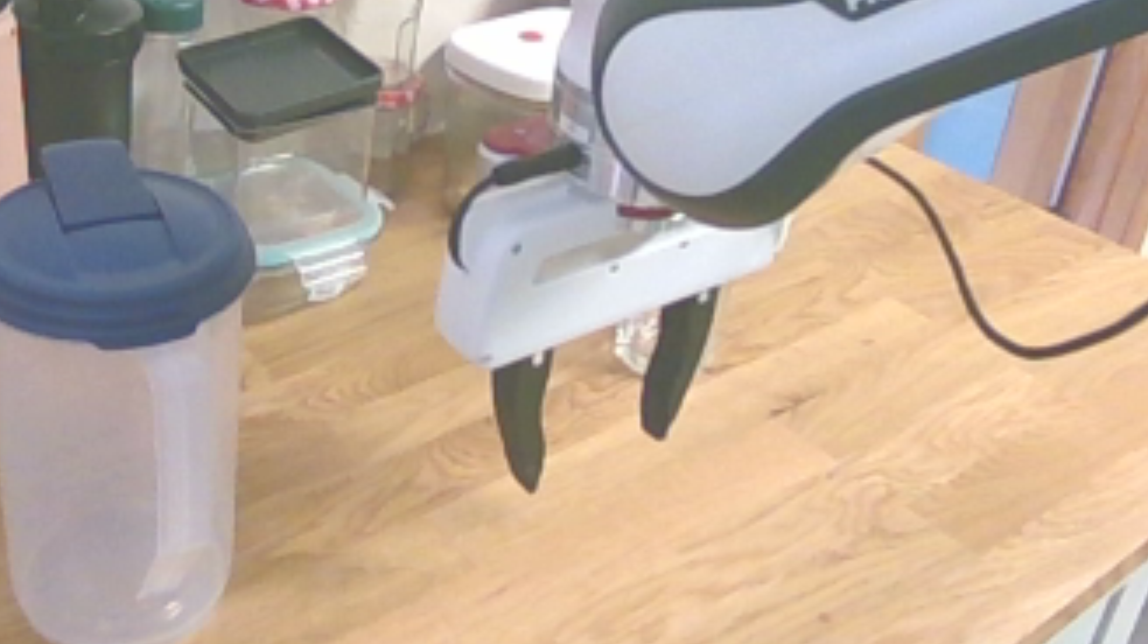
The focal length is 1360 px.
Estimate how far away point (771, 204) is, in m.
0.455
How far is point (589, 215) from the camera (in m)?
0.609
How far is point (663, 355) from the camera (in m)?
0.713
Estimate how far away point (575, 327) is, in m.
0.637
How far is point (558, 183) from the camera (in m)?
0.610
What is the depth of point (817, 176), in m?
0.444
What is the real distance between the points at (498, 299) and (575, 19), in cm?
12.7
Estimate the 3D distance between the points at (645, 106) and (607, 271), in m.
0.185
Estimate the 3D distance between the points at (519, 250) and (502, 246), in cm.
1.0
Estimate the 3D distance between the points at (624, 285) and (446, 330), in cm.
9.0
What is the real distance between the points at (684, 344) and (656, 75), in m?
0.283
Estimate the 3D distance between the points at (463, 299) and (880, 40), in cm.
24.4
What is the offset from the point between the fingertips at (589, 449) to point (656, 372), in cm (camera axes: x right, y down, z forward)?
3.6, -4.0, 0.4
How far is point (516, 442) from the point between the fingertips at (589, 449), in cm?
5.7
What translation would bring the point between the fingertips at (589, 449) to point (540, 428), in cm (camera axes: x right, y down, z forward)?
-3.2, -2.1, -4.9
